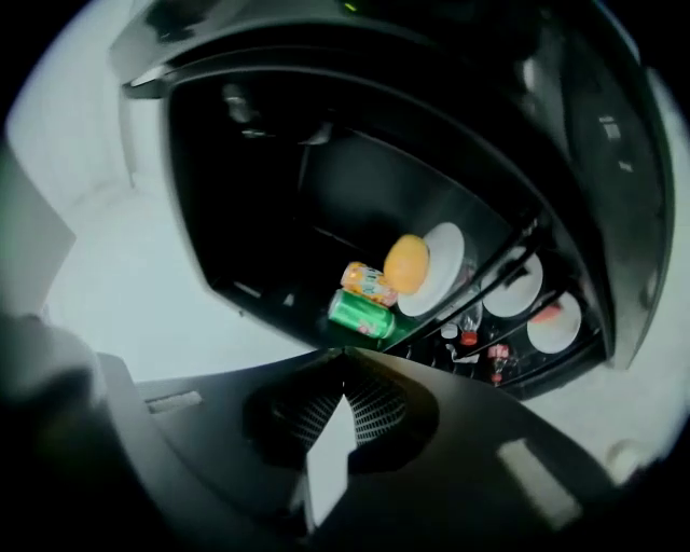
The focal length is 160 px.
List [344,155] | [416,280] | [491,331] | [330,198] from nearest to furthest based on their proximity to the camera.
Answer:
[416,280] → [491,331] → [344,155] → [330,198]

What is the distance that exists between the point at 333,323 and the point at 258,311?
0.480ft

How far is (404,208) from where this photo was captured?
0.372m

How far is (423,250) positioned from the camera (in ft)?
0.736

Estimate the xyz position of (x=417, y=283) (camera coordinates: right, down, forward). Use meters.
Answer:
(0.105, 0.015, 0.223)

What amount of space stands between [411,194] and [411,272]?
0.753 feet

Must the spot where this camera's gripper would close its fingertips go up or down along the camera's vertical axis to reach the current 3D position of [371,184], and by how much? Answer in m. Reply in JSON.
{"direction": "up", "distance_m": 0.264}

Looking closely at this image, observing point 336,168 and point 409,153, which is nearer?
point 409,153

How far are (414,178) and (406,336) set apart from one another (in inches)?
12.99

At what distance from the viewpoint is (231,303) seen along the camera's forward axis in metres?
0.273

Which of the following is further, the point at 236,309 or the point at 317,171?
the point at 317,171

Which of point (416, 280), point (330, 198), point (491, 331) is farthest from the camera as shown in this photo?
point (330, 198)

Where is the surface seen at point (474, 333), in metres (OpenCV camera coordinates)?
(0.270, 0.127, 0.275)

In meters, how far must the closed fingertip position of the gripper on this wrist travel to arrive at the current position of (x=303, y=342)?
0.197

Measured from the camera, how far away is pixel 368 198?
384 millimetres

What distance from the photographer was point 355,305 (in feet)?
0.926

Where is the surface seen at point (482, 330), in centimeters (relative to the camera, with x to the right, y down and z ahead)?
(30.6, 13.0, 28.9)

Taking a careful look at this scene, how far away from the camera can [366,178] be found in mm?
355

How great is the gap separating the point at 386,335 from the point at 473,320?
0.211 meters

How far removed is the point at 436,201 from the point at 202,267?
49.8 centimetres

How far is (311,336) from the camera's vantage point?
284mm

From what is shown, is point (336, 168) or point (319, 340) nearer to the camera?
point (319, 340)

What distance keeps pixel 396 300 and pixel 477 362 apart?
1.016ft

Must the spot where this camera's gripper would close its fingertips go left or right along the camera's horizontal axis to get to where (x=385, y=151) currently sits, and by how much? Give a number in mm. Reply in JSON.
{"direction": "right", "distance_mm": 95}

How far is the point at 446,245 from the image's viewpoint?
0.197m

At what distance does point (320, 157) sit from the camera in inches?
13.70

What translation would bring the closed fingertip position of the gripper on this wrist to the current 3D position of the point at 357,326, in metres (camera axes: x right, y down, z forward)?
(0.029, 0.043, 0.176)
